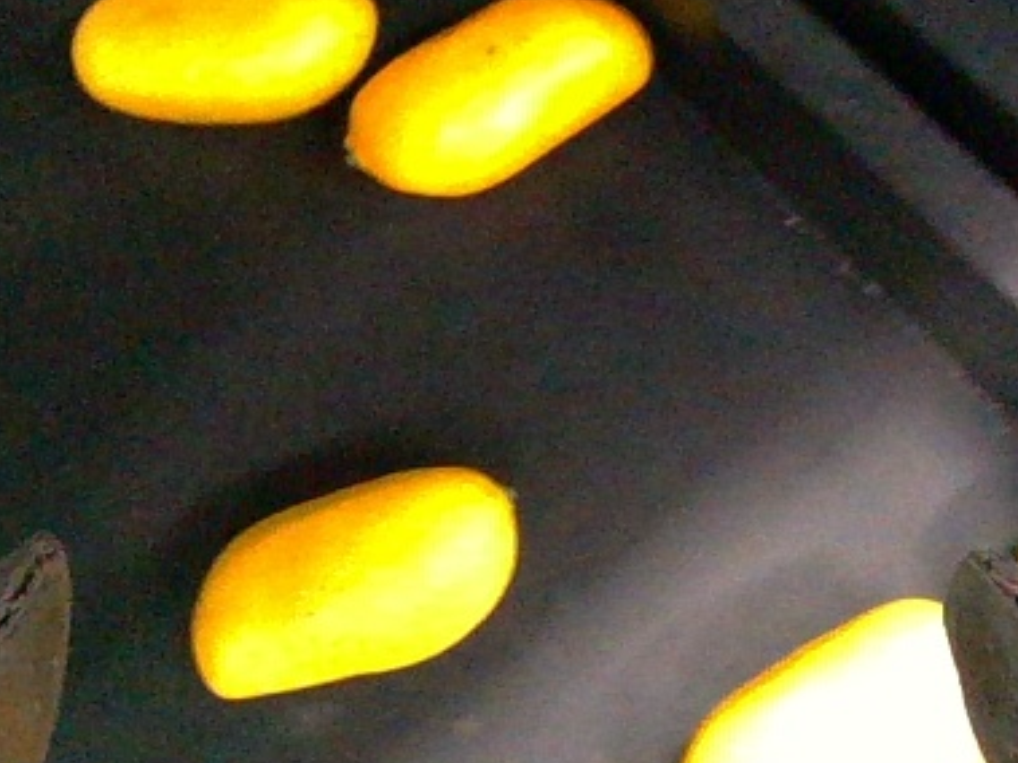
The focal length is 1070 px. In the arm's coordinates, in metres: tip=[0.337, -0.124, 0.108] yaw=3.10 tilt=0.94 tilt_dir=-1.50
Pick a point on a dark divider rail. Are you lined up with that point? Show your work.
Dark divider rail: pixel (850, 138)
Going straight down, the gripper lands at: (559, 743)
Offset right in the image ≈ 0.103 m
Offset up in the image ≈ 0.182 m
Image right, in the arm's axes = (cos(yaw), sin(yaw)) = (cos(3.10), sin(3.10)) = (-0.999, 0.042)
Image up, in the arm's axes = (-sin(yaw), cos(yaw)) = (-0.042, -0.999)
Move = offset right * image right + offset up * image up = 0.103 * (-0.999, 0.042) + 0.182 * (-0.042, -0.999) = (-0.111, -0.177) m
Target = tip + move = (0.337, -0.124) + (-0.111, -0.177) = (0.226, -0.301) m
Distance to move = sqrt((-0.111)^2 + (-0.177)^2) = 0.209 m
Lined up (within 0.02 m)? 0.209 >= 0.02, so no
